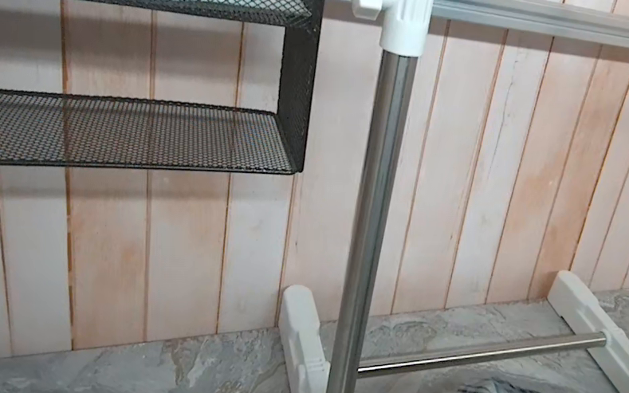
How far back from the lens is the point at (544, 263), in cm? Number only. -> 69.6
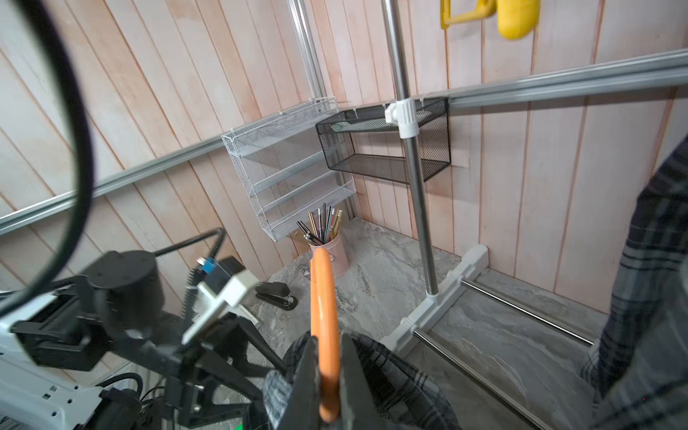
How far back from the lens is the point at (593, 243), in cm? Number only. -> 41.0
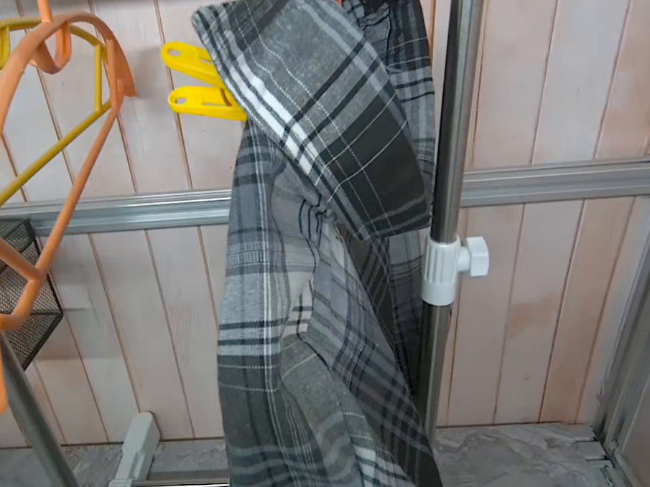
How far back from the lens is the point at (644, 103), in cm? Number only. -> 52.4
